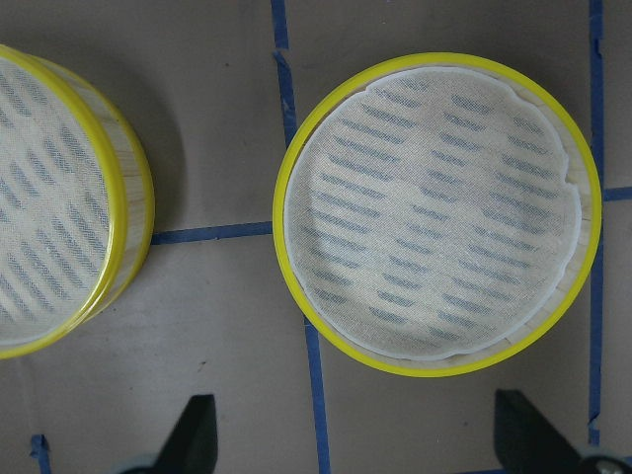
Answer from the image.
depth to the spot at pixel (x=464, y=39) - 35 cm
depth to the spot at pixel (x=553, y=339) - 39 cm
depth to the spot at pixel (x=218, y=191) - 36 cm
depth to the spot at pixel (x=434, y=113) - 33 cm
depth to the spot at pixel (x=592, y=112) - 36 cm
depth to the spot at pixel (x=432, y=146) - 34 cm
